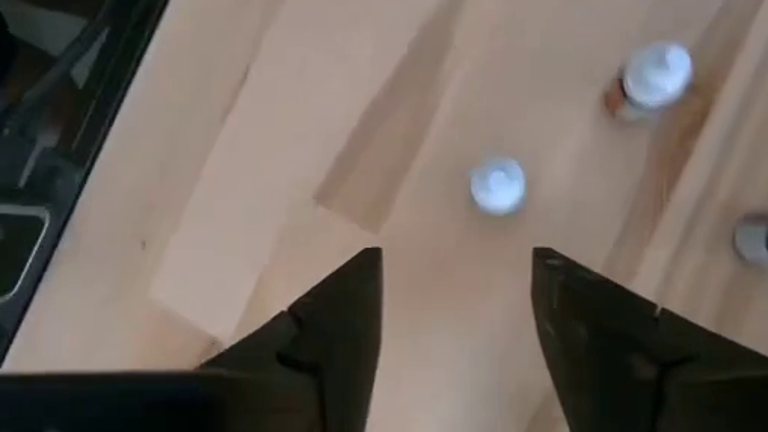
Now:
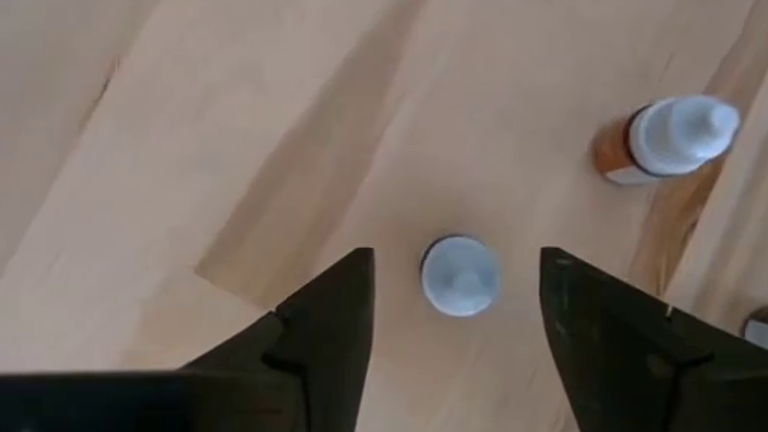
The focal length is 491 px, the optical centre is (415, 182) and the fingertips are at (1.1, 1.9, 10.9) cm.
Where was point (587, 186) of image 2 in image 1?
[601, 123]
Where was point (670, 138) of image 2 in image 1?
[647, 78]
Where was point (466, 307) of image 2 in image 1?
[506, 207]
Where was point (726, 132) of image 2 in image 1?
[681, 67]
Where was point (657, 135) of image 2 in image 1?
[638, 78]
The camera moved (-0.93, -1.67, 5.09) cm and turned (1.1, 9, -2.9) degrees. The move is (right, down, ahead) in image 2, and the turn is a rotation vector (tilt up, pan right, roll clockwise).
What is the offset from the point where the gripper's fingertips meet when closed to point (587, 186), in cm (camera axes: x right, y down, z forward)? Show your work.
Match in image 1: (601, 123)
Lens distortion: small
Corrected for the turn = (601, 123) rotated by (-1.1, -9, 2.9) degrees = (519, 142)
Shift in x = 519 − 587 = -68 px
Pixels from centre = 519 − 415 = 104 px
Depth = (focal length × move right − pixels from centre × move ahead) ÷ shift = (491 × (-0.93) − 104 × 5.09) ÷ (-68) = (-456.63 − 529.36) ÷ (-68) = -985.99 ÷ (-68) = 14.5 cm
Right of the camera = (x − centre x) × depth ÷ focal length = (587 − 415) × 14.5 ÷ 491 = 5.1 cm
Down from the camera = (y − centre y) × depth ÷ focal length = (186 − 182) × 14.5 ÷ 491 = 0.1 cm
From the fingertips = (right, down, depth) − fingertips = (5.1, 0.1, 14.5) − (1.1, 1.9, 10.9) = (4.0, -1.8, 3.6) cm
Between the fingers? no
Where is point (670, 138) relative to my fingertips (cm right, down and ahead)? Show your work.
Match in image 1: (647, 78)
Lens distortion: small
Corrected for the turn = (647, 78) rotated by (-1.1, -9, 2.9) degrees = (562, 103)
Shift in x = 562 − 670 = -108 px
Pixels from centre = 562 − 415 = 147 px
Depth = (focal length × move right − pixels from centre × move ahead) ÷ shift = (491 × (-0.93) − 147 × 5.09) ÷ (-108) = (-456.63 − 748.23) ÷ (-108) = -1204.86 ÷ (-108) = 11.2 cm
Right of the camera = (x − centre x) × depth ÷ focal length = (670 − 415) × 11.2 ÷ 491 = 5.8 cm
Down from the camera = (y − centre y) × depth ÷ focal length = (138 − 182) × 11.2 ÷ 491 = -1.0 cm
From the fingertips = (right, down, depth) − fingertips = (5.8, -1.0, 11.2) − (1.1, 1.9, 10.9) = (4.7, -2.9, 0.3) cm
Between the fingers? no
